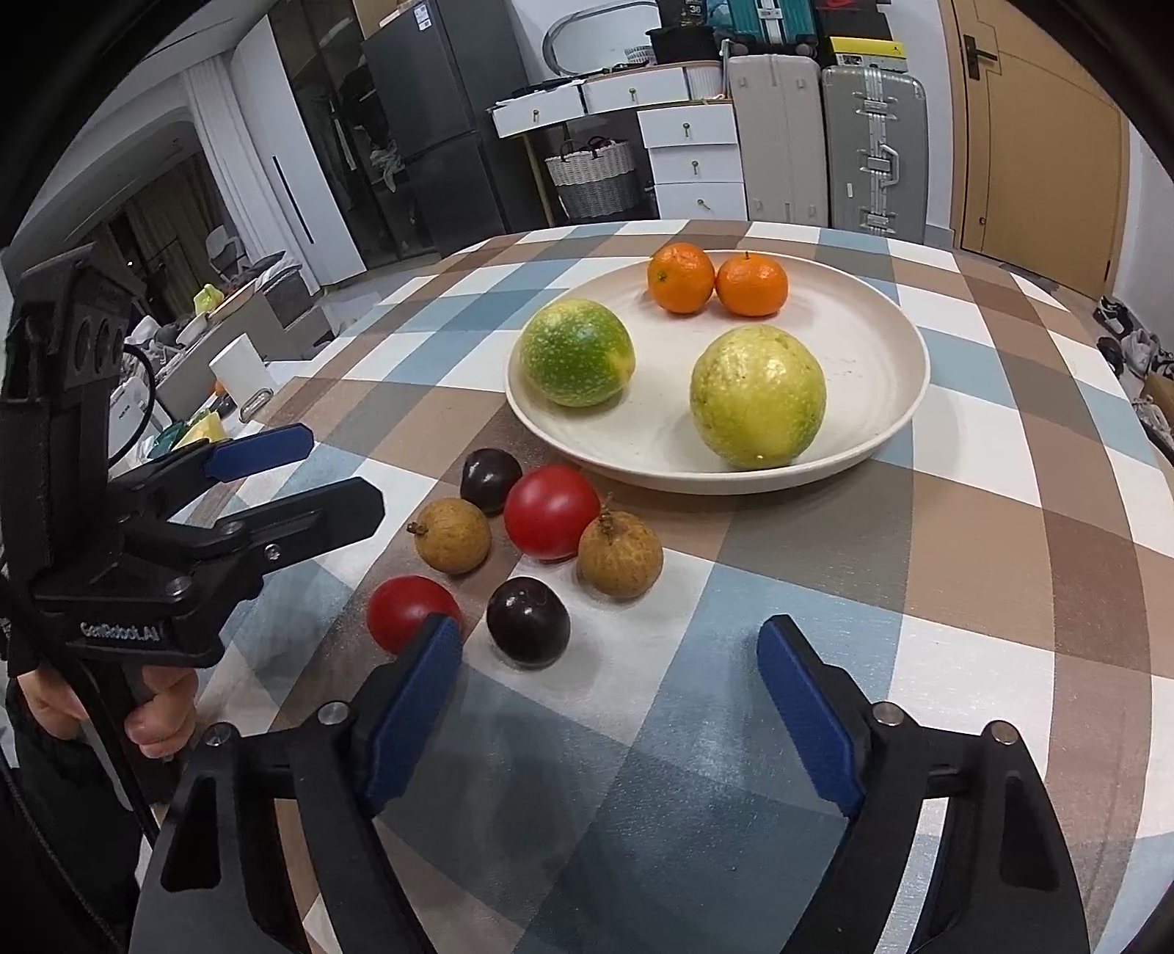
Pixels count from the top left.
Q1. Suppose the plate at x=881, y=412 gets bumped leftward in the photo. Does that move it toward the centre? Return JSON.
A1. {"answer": "yes"}

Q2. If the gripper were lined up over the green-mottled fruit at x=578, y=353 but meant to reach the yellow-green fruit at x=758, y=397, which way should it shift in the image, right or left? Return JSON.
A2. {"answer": "right"}

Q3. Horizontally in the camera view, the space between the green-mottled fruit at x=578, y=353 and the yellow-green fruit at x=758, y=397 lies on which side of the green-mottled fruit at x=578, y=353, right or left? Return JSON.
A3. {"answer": "right"}

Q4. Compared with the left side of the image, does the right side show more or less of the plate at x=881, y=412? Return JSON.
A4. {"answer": "more"}

